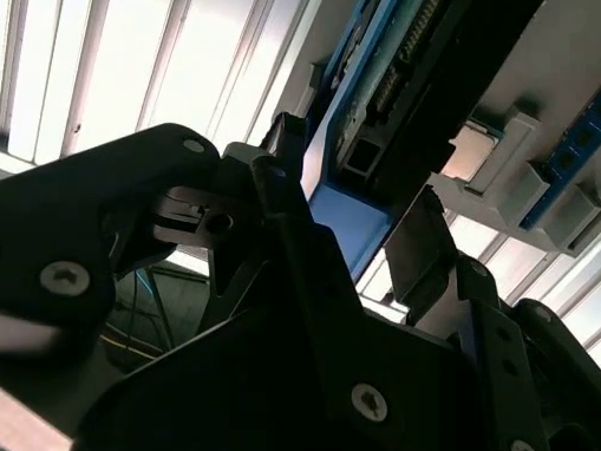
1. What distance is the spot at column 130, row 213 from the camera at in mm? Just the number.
87
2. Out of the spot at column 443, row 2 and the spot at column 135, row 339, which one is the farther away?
spot at column 135, row 339
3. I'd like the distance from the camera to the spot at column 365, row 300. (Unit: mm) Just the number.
350
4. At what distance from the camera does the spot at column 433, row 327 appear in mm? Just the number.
110
